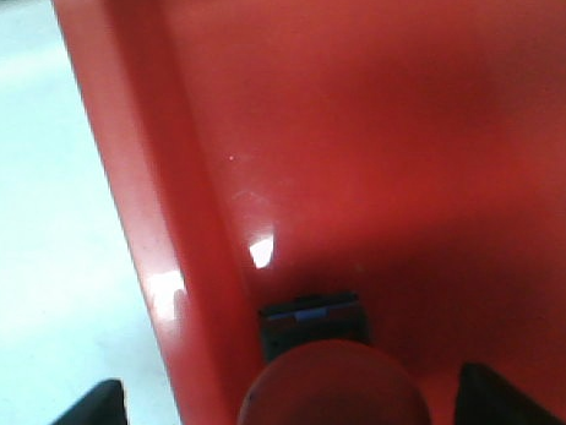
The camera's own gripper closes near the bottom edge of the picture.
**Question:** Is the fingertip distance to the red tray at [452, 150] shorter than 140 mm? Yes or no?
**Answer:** yes

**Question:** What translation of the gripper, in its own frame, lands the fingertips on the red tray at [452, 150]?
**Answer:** 47 mm to the right, 36 mm up and 88 mm forward

